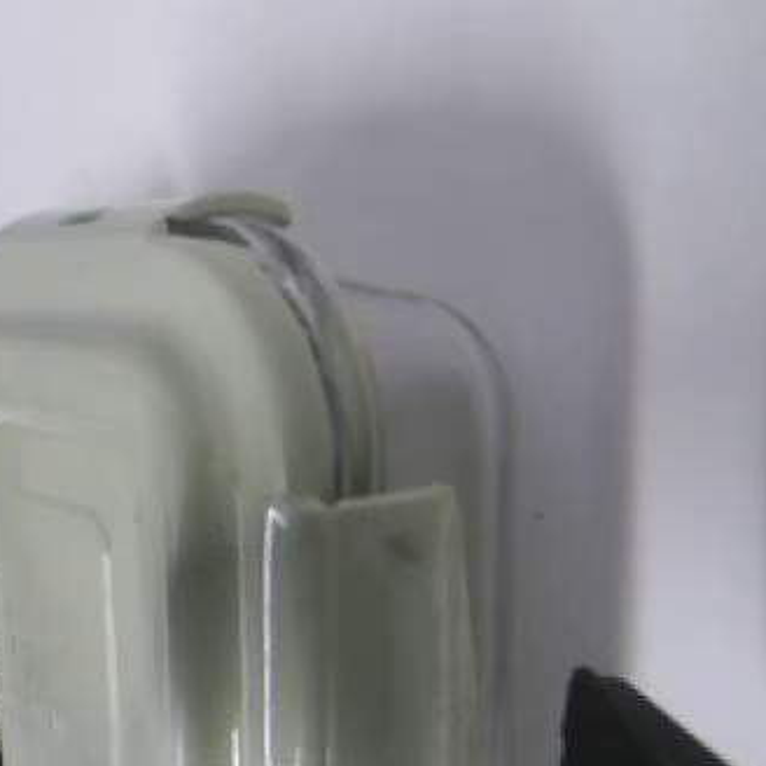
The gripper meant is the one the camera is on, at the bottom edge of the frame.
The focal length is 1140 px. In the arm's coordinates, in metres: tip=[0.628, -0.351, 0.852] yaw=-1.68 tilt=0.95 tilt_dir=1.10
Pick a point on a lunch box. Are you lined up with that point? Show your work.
Lunch box: pixel (216, 704)
Where the gripper would land if lowered straight down: (641, 658)
Offset right in the picture ≈ -0.021 m
Offset up in the picture ≈ 0.000 m
Picture right, in the arm's axes = (cos(yaw), sin(yaw)) = (cos(-1.68), sin(-1.68)) = (-0.109, -0.994)
Picture up, in the arm's axes = (-sin(yaw), cos(yaw)) = (0.994, -0.109)
Move = offset right × picture right + offset up × picture up = -0.021 × (-0.109, -0.994) + 0.000 × (0.994, -0.109) = (0.002, 0.021) m
Target = tip + move = (0.628, -0.351) + (0.002, 0.021) = (0.630, -0.330) m
Distance to move = √(0.002² + 0.021²) = 0.021 m
Lined up (within 0.02 m)? 0.021 ≥ 0.02, so no
